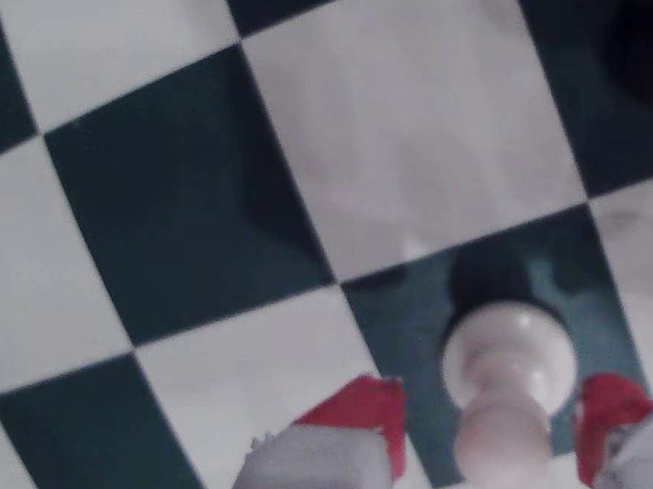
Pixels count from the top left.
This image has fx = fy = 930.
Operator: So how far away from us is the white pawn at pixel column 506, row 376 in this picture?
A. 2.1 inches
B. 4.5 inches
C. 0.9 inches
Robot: B.
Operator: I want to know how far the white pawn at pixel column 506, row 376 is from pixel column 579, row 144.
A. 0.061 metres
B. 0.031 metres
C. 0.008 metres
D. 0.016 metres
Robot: B.
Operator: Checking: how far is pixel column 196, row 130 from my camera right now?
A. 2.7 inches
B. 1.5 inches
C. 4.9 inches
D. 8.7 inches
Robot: C.
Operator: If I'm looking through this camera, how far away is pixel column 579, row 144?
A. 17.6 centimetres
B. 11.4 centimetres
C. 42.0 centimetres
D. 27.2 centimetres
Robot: B.
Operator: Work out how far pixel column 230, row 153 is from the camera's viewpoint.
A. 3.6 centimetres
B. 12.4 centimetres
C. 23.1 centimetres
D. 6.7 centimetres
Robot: B.
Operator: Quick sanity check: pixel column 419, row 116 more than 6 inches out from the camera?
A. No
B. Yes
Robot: A.
